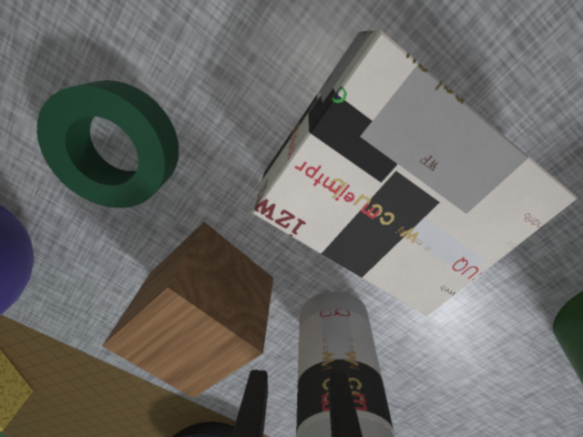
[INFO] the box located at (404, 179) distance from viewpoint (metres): 0.12
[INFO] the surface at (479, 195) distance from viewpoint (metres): 0.12
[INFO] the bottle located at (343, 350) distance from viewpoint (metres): 0.17
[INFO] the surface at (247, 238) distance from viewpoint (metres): 0.19
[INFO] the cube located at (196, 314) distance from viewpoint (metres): 0.14
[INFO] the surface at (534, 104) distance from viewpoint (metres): 0.15
